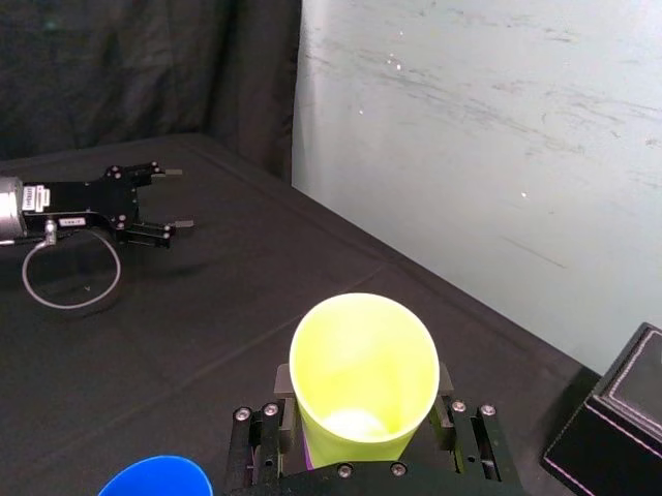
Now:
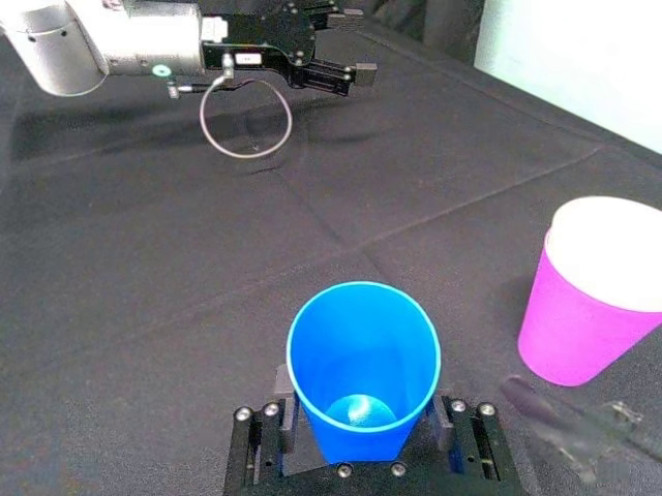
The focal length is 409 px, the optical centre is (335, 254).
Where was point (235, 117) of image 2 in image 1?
[67, 252]
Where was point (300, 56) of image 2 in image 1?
[122, 220]
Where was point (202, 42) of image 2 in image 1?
[22, 212]
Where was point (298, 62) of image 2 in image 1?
[120, 226]
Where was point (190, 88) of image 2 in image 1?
[12, 242]
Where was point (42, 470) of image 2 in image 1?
out of view
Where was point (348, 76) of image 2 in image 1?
[167, 235]
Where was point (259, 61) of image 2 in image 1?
[83, 223]
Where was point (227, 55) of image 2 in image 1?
[49, 221]
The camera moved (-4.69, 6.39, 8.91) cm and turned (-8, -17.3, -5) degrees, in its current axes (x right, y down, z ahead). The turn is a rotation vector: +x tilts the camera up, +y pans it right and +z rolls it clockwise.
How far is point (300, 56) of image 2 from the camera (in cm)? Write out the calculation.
Match in image 1: (122, 220)
Lens distortion: small
Corrected for the turn = (122, 220) rotated by (8, 17.3, 5) degrees = (264, 155)
Parallax in y = 155 − 56 = 99 px
Pixels from centre = 155 − 254 = -99 px
Depth = (focal length × move down − pixels from centre × move ahead) / parallax = (409 × 6.39 − (-99) × 8.91) / 99 = (2613.51 − (-882.09)) / 99 = 3495.6 / 99 = 35.3 cm
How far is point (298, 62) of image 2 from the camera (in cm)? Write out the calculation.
Match in image 1: (120, 226)
Lens distortion: small
Corrected for the turn = (120, 226) rotated by (8, 17.3, 5) degrees = (262, 161)
Parallax in y = 161 − 62 = 99 px
Pixels from centre = 161 − 254 = -93 px
Depth = (focal length × move down − pixels from centre × move ahead) / parallax = (409 × 6.39 − (-93) × 8.91) / 99 = (2613.51 − (-828.63)) / 99 = 3442.14 / 99 = 34.8 cm
